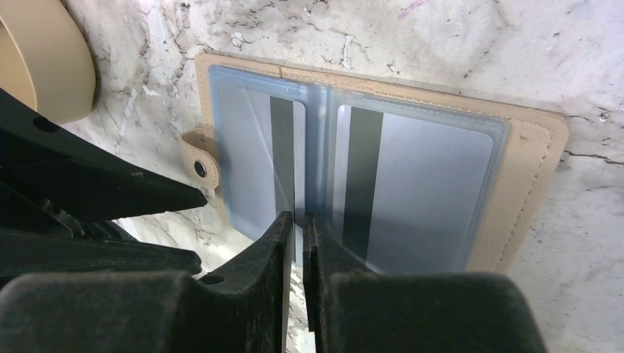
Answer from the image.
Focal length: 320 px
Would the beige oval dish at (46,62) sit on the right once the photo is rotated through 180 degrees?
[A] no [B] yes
[B] yes
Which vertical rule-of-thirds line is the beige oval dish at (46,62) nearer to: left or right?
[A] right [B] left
[B] left
